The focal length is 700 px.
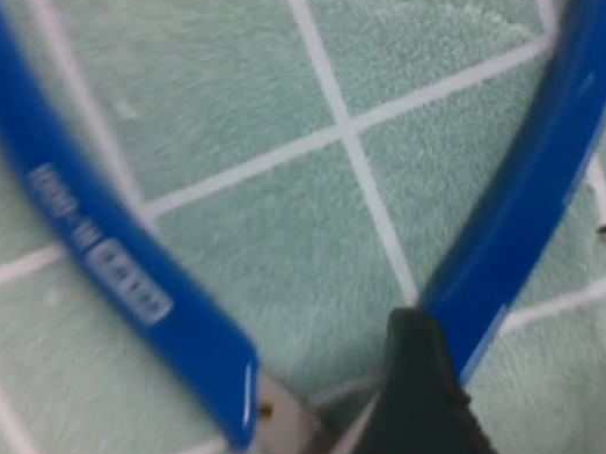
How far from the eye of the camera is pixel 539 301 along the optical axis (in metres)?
0.135

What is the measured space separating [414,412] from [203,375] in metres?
0.061

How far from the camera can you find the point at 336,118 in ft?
0.403

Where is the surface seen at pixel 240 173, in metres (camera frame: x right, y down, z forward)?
(-0.011, -0.010, 0.125)

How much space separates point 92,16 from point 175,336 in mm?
57

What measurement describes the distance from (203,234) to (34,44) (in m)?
0.043

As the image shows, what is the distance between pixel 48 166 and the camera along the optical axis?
0.119 m

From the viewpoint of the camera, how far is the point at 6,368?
0.439ft

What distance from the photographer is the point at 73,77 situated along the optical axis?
0.395 ft

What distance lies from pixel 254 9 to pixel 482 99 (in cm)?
4.2

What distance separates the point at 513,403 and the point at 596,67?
6.7 cm

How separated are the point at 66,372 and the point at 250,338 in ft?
0.117

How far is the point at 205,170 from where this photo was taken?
0.125 m

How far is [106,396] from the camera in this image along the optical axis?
0.136 metres

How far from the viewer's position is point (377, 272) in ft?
0.429

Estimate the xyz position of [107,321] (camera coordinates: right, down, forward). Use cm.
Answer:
(-3.7, 1.8, 13.3)

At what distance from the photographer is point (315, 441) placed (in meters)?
0.137

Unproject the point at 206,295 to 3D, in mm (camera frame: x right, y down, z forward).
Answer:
(-18, 13, 130)
